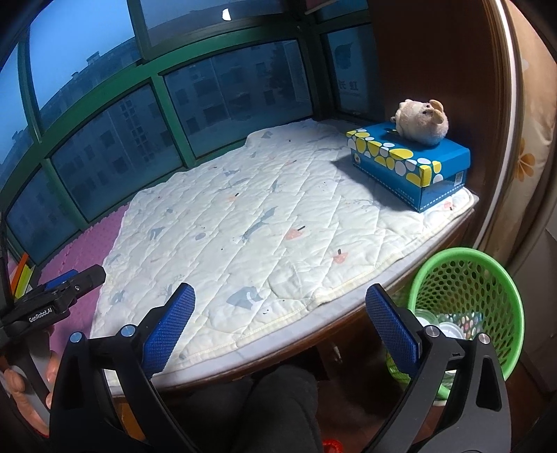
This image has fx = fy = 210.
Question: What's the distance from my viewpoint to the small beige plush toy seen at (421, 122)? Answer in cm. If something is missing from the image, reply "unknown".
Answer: Approximately 26.2 cm.

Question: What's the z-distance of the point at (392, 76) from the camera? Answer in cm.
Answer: Roughly 35.8 cm from the viewpoint.

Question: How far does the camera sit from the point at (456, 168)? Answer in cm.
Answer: Its depth is about 26.4 cm.

